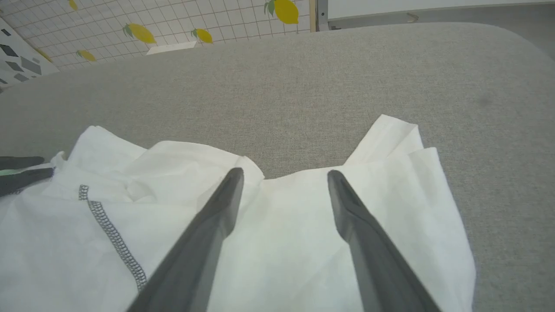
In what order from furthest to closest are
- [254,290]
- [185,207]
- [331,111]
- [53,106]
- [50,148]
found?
[53,106] > [50,148] > [331,111] > [185,207] > [254,290]

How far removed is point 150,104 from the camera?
286 mm

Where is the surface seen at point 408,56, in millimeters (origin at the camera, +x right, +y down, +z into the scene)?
(167, -126, 269)

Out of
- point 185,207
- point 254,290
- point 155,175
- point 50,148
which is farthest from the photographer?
point 50,148

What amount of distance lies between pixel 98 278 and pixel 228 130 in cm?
16.7

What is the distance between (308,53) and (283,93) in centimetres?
9.3

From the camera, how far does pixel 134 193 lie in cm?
19.7

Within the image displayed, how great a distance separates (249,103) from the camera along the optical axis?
254mm

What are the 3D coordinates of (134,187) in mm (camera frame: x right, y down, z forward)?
(-135, 31, 199)

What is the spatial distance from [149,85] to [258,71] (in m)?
0.167

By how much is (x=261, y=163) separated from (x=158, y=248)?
10.9cm

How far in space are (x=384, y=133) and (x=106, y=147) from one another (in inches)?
11.32

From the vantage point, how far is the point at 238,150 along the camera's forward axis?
0.713 ft

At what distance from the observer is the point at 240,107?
0.252 meters

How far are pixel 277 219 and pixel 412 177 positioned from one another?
108 mm

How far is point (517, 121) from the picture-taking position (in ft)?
0.643

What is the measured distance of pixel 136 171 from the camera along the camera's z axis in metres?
0.208

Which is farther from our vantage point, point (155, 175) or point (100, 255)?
point (155, 175)

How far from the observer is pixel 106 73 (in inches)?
14.55

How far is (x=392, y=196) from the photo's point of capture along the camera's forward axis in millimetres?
160

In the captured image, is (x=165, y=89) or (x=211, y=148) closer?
(x=211, y=148)

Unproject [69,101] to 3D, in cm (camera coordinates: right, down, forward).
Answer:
(-34.0, -8.7, 33.4)

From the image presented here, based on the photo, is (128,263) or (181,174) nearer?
(128,263)
